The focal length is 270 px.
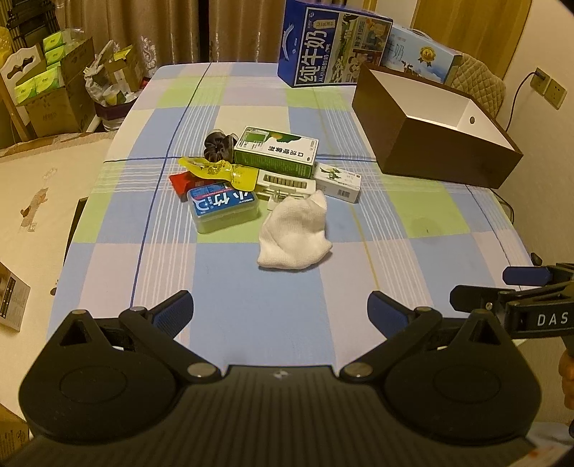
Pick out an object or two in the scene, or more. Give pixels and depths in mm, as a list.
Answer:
- green-and-white carton (276, 151): 360 mm
- brown open box (435, 143): 384 mm
- dark scrunchie (217, 145): 397 mm
- yellow packet (219, 171): 350 mm
- small white box (337, 181): 379 mm
- checked tablecloth (250, 287): 292 mm

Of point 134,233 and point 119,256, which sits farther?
point 134,233

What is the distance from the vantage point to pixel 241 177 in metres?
0.35

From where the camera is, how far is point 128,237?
0.31 meters

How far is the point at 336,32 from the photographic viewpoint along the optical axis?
0.50 m

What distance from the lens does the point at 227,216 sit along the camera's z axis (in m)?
0.33

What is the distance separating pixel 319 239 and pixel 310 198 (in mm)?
49

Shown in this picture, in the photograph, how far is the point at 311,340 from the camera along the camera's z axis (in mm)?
262

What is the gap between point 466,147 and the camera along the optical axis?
38.4 centimetres

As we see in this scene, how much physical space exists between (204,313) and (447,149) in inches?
17.97

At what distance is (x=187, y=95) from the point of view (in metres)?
0.54

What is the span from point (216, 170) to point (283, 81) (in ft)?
1.35

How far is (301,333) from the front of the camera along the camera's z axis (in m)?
0.27

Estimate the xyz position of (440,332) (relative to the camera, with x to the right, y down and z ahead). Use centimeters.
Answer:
(5.6, 3.6, 7.7)

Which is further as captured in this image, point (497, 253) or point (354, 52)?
point (354, 52)

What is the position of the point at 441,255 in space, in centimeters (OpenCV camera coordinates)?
(23.9, 3.8, 34.8)

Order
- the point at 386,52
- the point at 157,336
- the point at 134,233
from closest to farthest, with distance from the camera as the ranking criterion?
the point at 157,336 < the point at 134,233 < the point at 386,52

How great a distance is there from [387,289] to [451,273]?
0.12 metres
